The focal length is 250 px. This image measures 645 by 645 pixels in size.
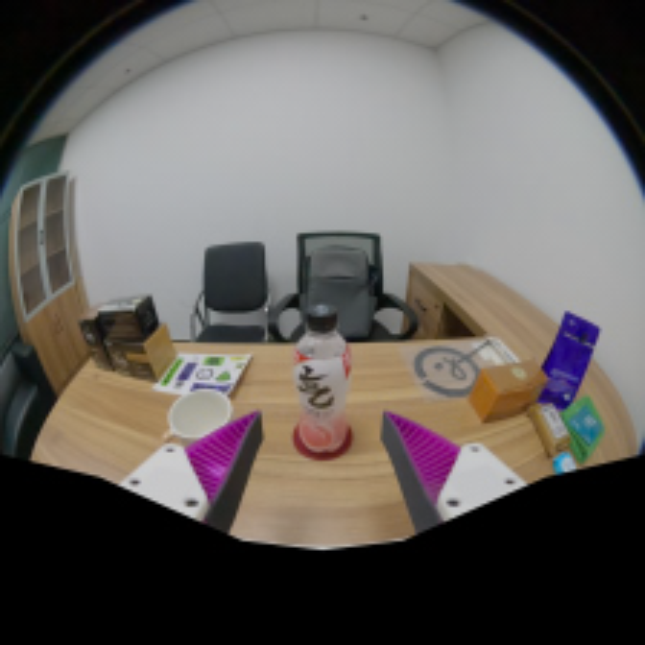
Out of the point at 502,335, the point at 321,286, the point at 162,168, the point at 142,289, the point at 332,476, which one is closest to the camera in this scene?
the point at 332,476

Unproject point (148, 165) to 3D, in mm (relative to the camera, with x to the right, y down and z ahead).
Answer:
(-1241, -1109, 1169)

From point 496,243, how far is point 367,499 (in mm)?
1344

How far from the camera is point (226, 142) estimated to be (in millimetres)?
1189

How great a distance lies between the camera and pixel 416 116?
3.735 feet

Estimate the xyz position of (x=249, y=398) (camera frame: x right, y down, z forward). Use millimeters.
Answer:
(-132, 138, 423)

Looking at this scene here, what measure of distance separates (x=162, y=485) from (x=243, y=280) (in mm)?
1348

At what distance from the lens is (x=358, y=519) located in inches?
9.03

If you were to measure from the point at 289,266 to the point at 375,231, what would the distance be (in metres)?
0.602

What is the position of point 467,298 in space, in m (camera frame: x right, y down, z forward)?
(0.552, -0.090, 0.844)

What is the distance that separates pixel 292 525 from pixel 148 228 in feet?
6.303

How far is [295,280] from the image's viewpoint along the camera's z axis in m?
1.648

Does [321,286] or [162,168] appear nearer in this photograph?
[321,286]

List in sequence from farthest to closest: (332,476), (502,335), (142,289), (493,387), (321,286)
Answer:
(142,289) > (321,286) > (502,335) > (493,387) > (332,476)

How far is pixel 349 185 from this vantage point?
1381 mm

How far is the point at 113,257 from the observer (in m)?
1.445

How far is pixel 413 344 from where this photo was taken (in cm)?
57.7

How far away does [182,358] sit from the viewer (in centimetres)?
52.2

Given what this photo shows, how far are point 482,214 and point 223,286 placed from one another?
60.99 inches

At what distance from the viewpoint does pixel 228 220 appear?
1.438 meters

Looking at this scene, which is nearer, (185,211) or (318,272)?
(318,272)

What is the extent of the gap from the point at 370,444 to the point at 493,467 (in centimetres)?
29.4

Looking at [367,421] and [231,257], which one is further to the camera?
[231,257]
